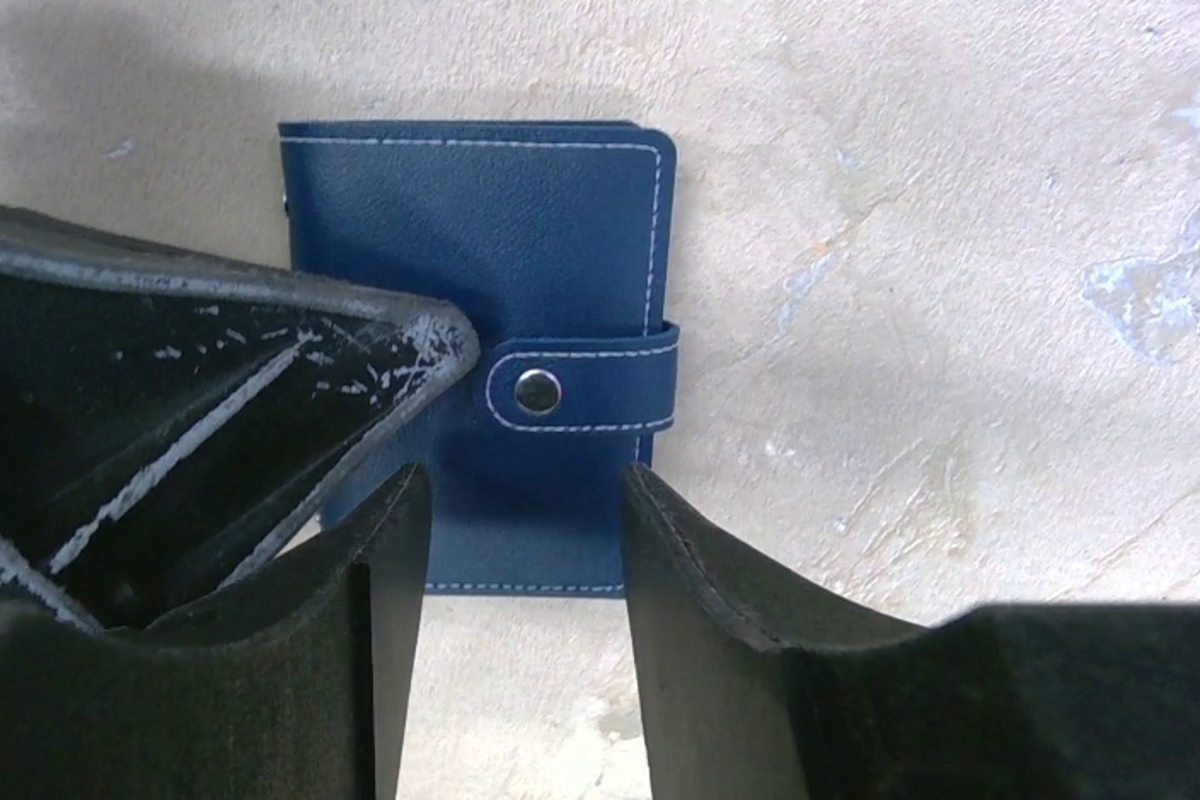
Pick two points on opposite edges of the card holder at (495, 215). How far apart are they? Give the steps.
Actual size ≈ 10.2 cm
Edges: (478, 121), (478, 592)
Size in pixels = 592 - 121 = 471 px
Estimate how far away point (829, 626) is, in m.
0.070
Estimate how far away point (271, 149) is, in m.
0.156
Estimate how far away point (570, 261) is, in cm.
14.6
